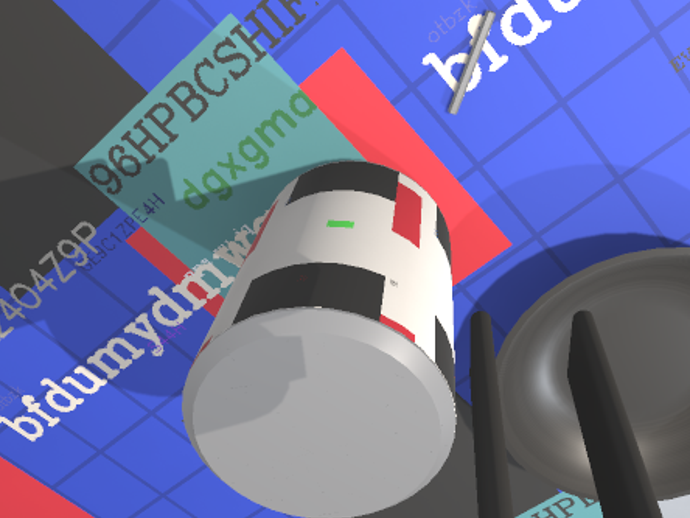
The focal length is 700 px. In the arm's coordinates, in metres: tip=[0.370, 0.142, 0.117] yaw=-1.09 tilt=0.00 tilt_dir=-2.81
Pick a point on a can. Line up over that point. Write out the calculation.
Can: at (333, 350)
Where the gripper would land: (481, 94)
Offset right in the image ~ -0.042 m
Offset up in the image ~ -0.033 m
Image right, in the arm's axes = (cos(yaw), sin(yaw)) = (cos(-1.09), sin(-1.09)) = (0.462, -0.887)
Image up, in the arm's axes = (-sin(yaw), cos(yaw)) = (0.887, 0.462)
Move = offset right * image right + offset up * image up = -0.042 * (0.462, -0.887) + (-0.033) * (0.887, 0.462) = (-0.049, 0.022) m
Target = tip + move = (0.370, 0.142) + (-0.049, 0.022) = (0.321, 0.164) m
Distance to move = sqrt((-0.049)**2 + 0.022**2) = 0.054 m
Lined up to begin with (within 0.02 m)? 0.054 >= 0.02, so no
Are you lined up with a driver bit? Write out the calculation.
Driver bit: at (471, 61)
Where the gripper would land: (481, 94)
Offset right in the image ~ -0.005 m
Offset up in the image ~ 0.013 m
Image right, in the arm's axes = (cos(yaw), sin(yaw)) = (cos(-1.09), sin(-1.09)) = (0.462, -0.887)
Image up, in the arm's axes = (-sin(yaw), cos(yaw)) = (0.887, 0.462)
Move = offset right * image right + offset up * image up = -0.005 * (0.462, -0.887) + 0.013 * (0.887, 0.462) = (0.009, 0.010) m
Target = tip + move = (0.370, 0.142) + (0.009, 0.010) = (0.379, 0.152) m
Distance to move = sqrt(0.009**2 + 0.010**2) = 0.013 m
Lined up (within 0.02 m)? 0.013 < 0.02, so yes
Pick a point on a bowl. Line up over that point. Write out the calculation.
Bowl: at (673, 364)
Where the gripper would land: (481, 94)
Offset right in the image ~ 0.087 m
Offset up in the image ~ -0.119 m
Image right, in the arm's axes = (cos(yaw), sin(yaw)) = (cos(-1.09), sin(-1.09)) = (0.462, -0.887)
Image up, in the arm's axes = (-sin(yaw), cos(yaw)) = (0.887, 0.462)
Move = offset right * image right + offset up * image up = 0.087 * (0.462, -0.887) + (-0.119) * (0.887, 0.462) = (-0.065, -0.132) m
Target = tip + move = (0.370, 0.142) + (-0.065, -0.132) = (0.305, 0.010) m
Distance to move = sqrt((-0.065)**2 + (-0.132)**2) = 0.147 m
Lined up to begin with (within 0.02 m)? 0.147 >= 0.02, so no
